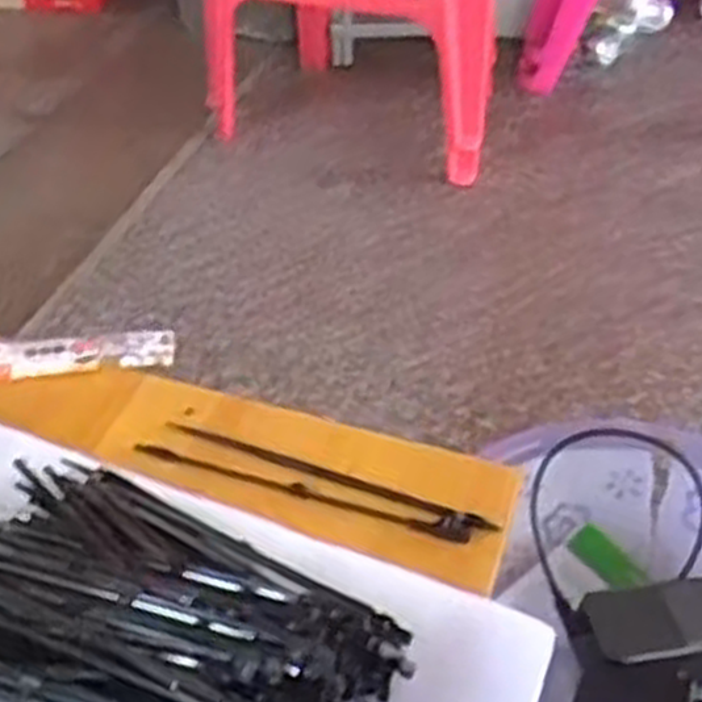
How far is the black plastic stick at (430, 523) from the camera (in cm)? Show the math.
Opposite edges: (143, 444), (473, 536)
Actual span ≈ 17.1 cm
Span in the image = √((473 − 143)² + (536 − 444)²) = 343 px
Focal length ≈ 1050 px
Depth = focal length × actual span / span in the image = 1050 × 17.1 / 343 = 52.3 cm
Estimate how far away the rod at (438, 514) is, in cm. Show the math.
Opposite edges: (171, 427), (497, 531)
Actual span ≈ 17.3 cm
Span in the image = √((497 − 171)² + (531 − 427)²) = 342 px
Depth = focal length × actual span / span in the image = 1050 × 17.3 / 342 = 53.1 cm
